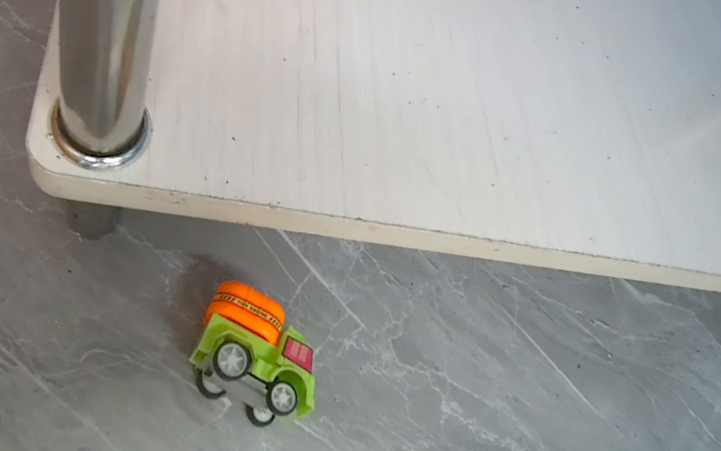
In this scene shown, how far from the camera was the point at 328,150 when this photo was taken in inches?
7.92

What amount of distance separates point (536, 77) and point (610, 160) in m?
0.048

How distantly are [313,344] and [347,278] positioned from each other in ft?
0.113

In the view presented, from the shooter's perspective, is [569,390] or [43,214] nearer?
[43,214]

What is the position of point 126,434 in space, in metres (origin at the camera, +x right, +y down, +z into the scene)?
(-0.087, 0.072, 0.195)

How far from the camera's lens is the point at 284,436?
222mm

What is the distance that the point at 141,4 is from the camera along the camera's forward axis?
114mm

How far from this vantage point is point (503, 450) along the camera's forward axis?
0.267 meters

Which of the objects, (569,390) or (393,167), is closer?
(393,167)

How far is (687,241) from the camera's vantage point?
0.270m

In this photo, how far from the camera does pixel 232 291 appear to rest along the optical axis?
0.684 ft

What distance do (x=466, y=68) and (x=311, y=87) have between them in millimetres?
78

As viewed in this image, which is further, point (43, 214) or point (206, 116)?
point (43, 214)

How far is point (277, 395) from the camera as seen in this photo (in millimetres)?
199

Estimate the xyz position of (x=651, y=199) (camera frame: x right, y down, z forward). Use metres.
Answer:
(0.124, -0.012, 0.271)

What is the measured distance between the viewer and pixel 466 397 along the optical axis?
0.268 metres

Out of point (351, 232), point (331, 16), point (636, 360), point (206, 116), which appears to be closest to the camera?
point (206, 116)

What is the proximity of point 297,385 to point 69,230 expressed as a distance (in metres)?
0.109

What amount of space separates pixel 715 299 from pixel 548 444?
16.2 centimetres

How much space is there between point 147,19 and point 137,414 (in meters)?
0.140

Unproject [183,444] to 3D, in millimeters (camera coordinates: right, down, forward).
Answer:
(-68, 77, 204)

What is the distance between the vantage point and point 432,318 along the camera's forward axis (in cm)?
27.5

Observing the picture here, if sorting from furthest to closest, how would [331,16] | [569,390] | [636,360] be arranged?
[636,360], [569,390], [331,16]
